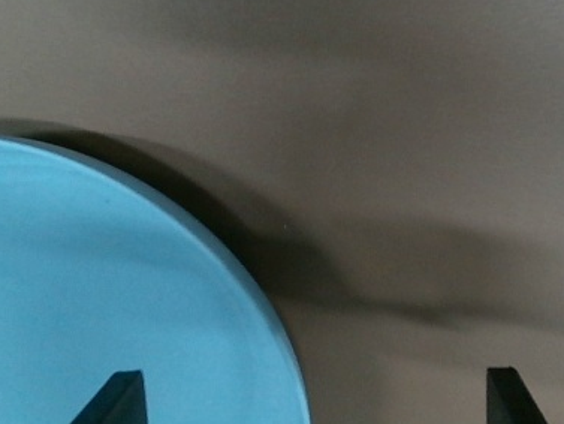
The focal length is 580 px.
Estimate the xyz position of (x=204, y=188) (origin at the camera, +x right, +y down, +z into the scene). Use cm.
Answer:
(-2.5, -0.8, 19.3)

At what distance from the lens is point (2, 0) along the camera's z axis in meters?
0.184

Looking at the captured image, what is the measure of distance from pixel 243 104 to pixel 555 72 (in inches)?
3.54

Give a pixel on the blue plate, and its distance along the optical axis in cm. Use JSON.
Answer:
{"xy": [54, 298], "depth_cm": 23.1}

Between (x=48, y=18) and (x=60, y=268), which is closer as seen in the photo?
(x=48, y=18)

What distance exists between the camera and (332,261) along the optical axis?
0.629 ft

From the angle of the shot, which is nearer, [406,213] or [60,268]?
[406,213]

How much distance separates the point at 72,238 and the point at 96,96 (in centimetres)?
5.5

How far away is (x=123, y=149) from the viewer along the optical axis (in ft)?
0.640

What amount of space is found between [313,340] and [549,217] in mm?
92

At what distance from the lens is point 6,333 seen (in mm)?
246

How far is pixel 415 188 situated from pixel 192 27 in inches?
3.18

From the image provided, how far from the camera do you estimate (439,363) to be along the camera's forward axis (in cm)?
19.7

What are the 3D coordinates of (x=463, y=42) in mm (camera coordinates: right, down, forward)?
(49, -46, 149)

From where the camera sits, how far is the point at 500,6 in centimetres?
14.2

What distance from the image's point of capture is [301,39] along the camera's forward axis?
16.2 cm

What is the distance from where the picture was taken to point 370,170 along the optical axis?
0.173 metres

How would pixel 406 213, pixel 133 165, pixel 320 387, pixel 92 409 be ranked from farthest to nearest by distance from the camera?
pixel 320 387 > pixel 133 165 > pixel 406 213 > pixel 92 409
